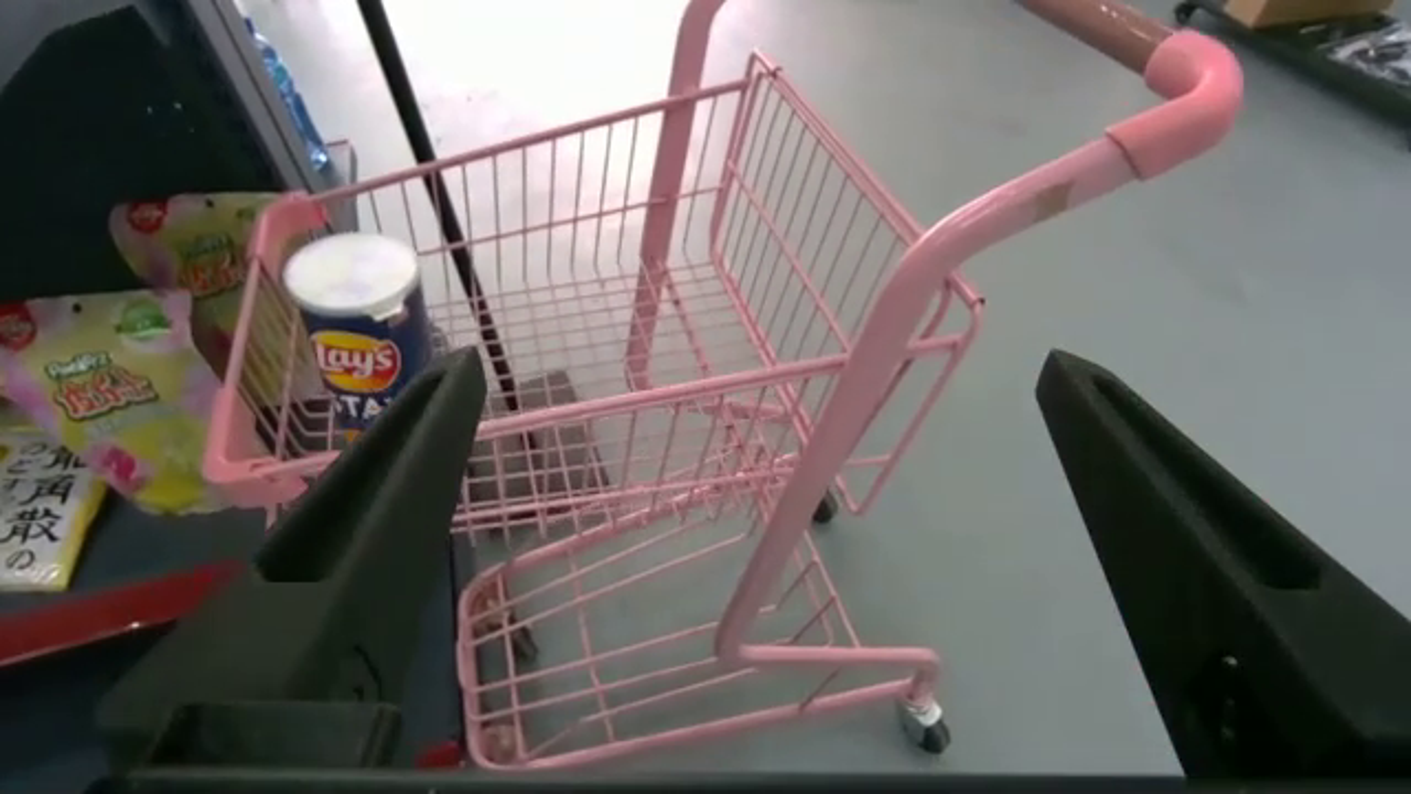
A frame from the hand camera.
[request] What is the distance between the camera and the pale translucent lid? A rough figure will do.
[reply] Approximately 39 centimeters
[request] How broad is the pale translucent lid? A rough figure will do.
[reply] Approximately 7 centimeters
